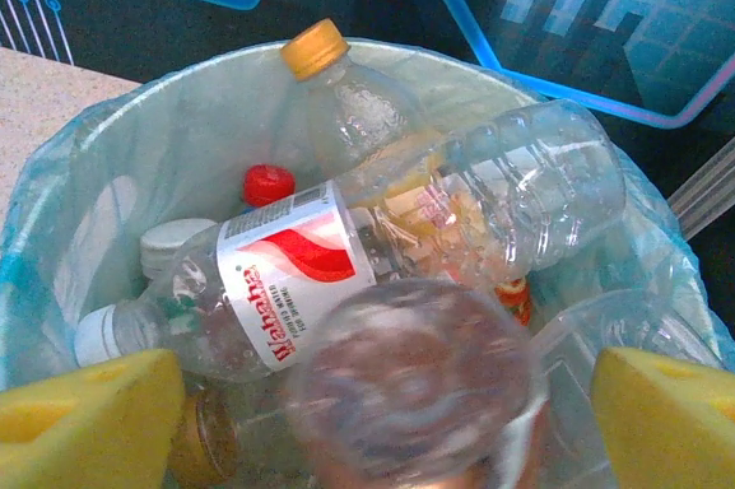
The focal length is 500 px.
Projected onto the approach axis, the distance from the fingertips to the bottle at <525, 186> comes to 4 inches.
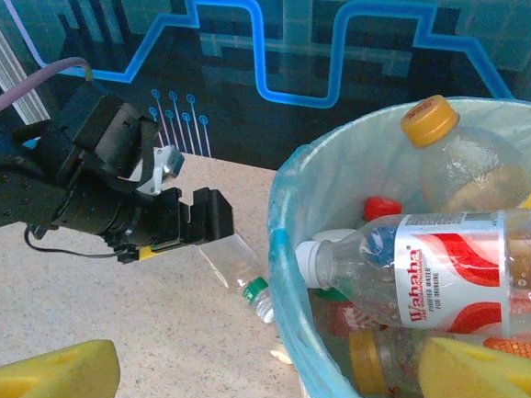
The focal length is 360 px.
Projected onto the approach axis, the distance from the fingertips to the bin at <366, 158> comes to 8 inches.
